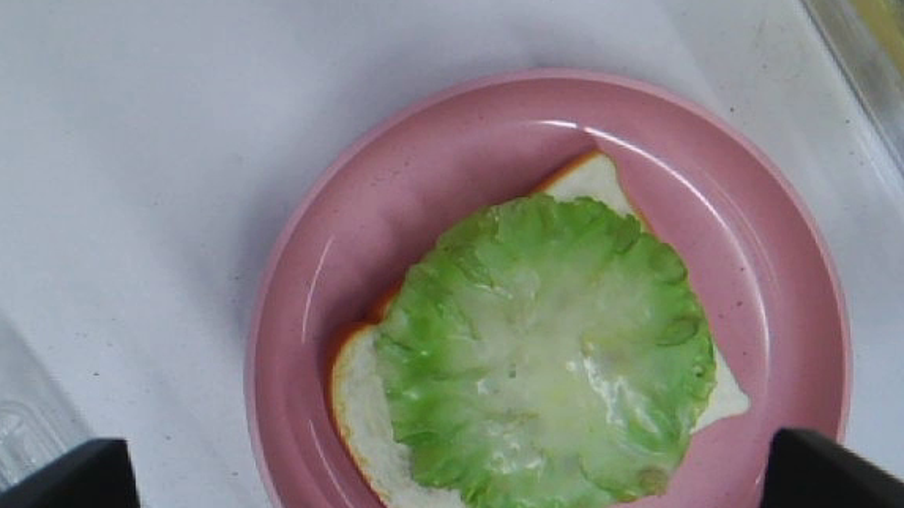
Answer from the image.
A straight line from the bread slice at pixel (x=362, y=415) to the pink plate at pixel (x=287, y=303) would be 0.047 m long.
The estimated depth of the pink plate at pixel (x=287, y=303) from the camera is 0.271 m.
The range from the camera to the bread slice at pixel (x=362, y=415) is 0.264 m.
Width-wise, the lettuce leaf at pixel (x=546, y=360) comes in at 0.114 m.
